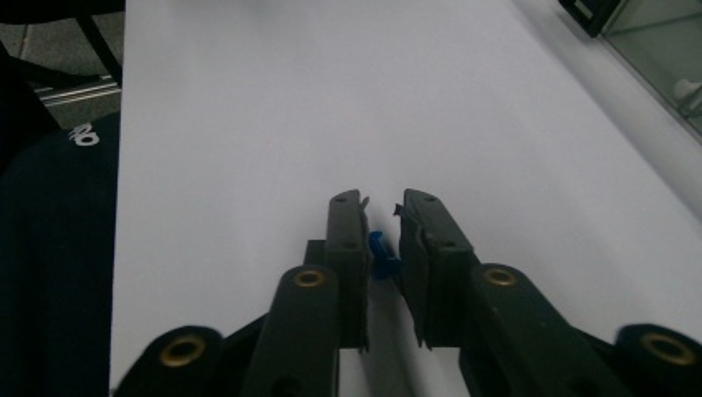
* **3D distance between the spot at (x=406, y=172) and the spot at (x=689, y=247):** 3.5 inches
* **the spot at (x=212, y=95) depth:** 5.8 inches
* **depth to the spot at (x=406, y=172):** 5.0 inches
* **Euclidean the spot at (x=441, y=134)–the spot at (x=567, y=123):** 1.9 inches
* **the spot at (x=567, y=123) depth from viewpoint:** 5.3 inches
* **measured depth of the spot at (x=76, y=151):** 8.2 inches
